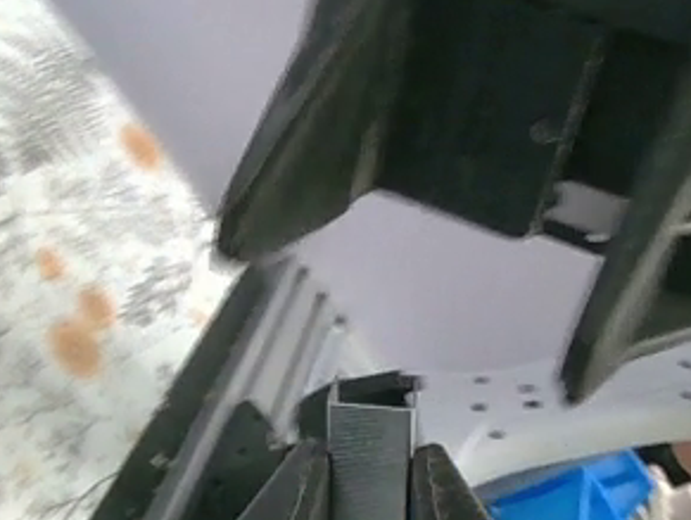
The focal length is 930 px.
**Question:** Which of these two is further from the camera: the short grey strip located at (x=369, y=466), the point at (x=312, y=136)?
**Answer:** the point at (x=312, y=136)

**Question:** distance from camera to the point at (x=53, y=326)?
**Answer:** approx. 542 mm

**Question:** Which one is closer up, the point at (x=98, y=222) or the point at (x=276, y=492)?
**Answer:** the point at (x=276, y=492)

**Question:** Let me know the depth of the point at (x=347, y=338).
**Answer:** approx. 857 mm

